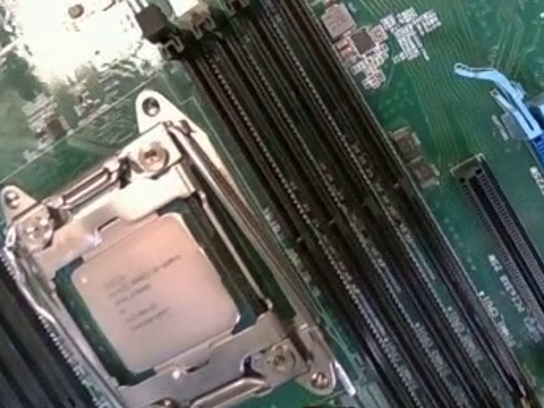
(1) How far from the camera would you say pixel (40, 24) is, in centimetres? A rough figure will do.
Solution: Close to 18 cm.
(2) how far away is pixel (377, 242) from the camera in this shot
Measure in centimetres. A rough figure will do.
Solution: It's 17 cm away.
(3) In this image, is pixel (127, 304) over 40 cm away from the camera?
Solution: no
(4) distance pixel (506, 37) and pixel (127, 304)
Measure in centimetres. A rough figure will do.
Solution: It's about 13 cm.
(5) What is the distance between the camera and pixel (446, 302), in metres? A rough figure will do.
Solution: It's 0.17 m away.
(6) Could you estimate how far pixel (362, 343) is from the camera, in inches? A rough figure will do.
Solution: The depth is 7 in.
